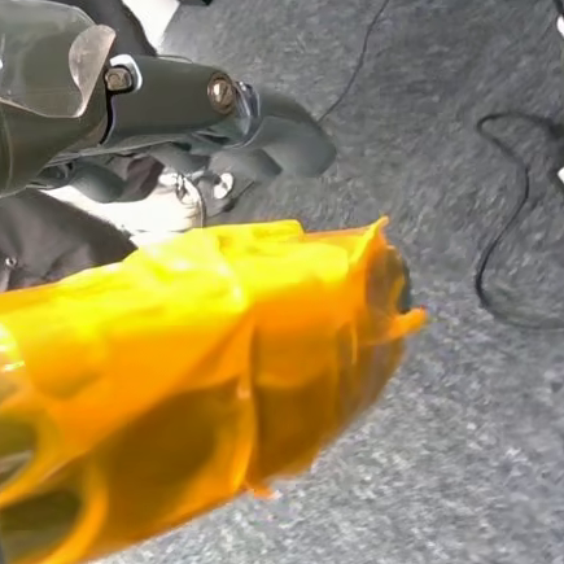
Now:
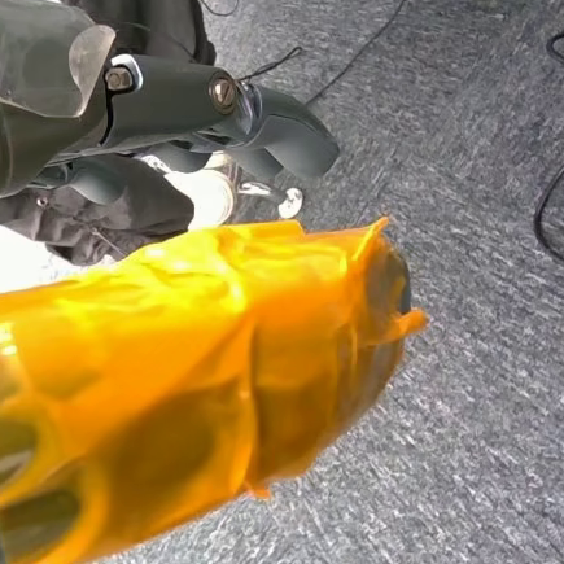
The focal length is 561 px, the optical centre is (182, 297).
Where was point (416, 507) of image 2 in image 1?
[378, 562]
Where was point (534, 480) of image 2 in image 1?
[487, 530]
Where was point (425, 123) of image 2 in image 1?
[375, 192]
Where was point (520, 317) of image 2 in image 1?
[467, 372]
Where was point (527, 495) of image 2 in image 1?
[481, 546]
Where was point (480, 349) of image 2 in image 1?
[432, 403]
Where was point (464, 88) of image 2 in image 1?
[408, 161]
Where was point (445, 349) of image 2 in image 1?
[400, 403]
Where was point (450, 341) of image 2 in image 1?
[404, 396]
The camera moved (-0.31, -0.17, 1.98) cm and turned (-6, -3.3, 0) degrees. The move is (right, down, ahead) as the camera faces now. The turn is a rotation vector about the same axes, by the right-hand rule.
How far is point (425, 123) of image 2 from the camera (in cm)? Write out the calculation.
In image 1: (375, 192)
Lens distortion: small
With the camera's turn undone = (375, 192) rotated by (6, 3.3, 0) degrees = (418, 127)
Shift in x = 418 - 425 = -7 px, too small to triangulate
Depth ≈ 67.3 cm
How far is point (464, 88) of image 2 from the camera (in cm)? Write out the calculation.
In image 1: (408, 161)
Lens distortion: small
With the camera's turn undone = (408, 161) rotated by (6, 3.3, 0) degrees = (455, 92)
Shift in x = 455 - 464 = -9 px, too small to triangulate
Depth ≈ 64.2 cm
